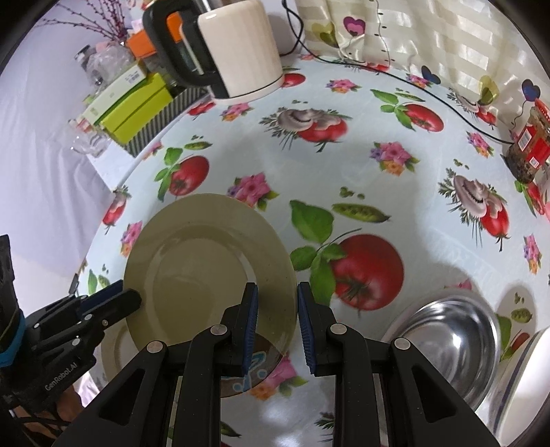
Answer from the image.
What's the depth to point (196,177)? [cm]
25 cm.

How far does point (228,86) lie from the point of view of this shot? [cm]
27 cm.

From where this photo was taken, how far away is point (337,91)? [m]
I'd estimate 0.27 m.

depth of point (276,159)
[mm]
232 mm, roughly.

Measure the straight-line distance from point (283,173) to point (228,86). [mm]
approx 195 mm

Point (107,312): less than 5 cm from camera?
no

